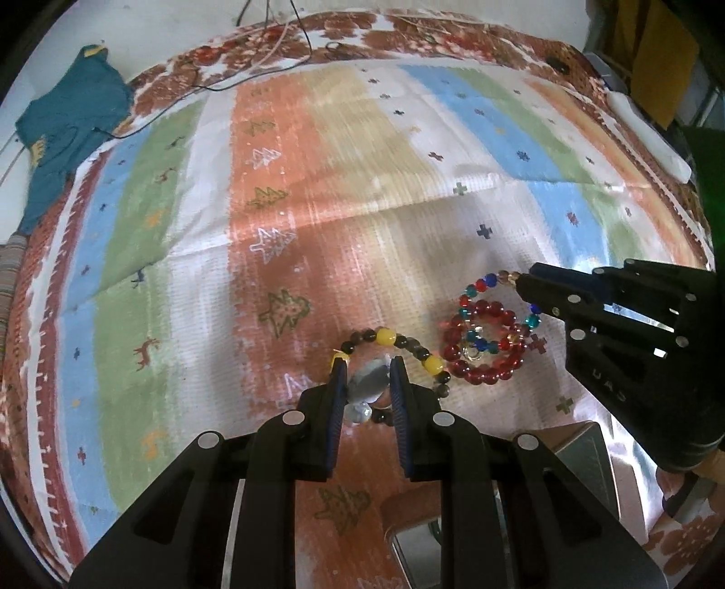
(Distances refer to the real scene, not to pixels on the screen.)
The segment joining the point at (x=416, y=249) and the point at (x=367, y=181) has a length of 3.6 in.
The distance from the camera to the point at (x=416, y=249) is 9.2 in.
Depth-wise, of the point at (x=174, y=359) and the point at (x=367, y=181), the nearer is the point at (x=174, y=359).
